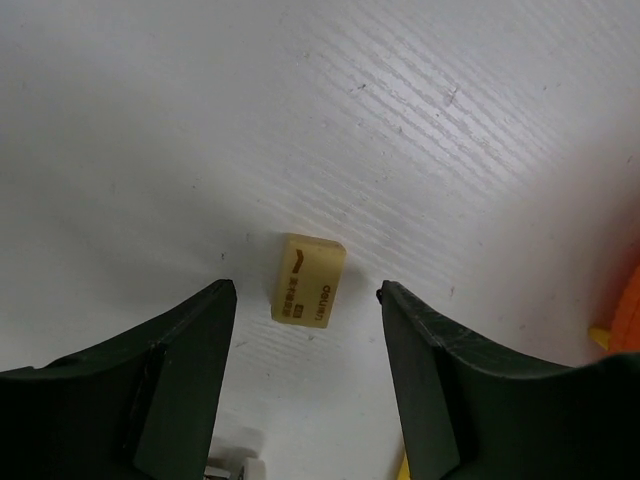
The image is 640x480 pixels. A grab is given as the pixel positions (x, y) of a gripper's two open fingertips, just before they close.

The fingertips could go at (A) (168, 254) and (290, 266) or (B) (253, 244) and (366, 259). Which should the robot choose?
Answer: B

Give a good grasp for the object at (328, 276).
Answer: [[247, 269], [360, 286]]

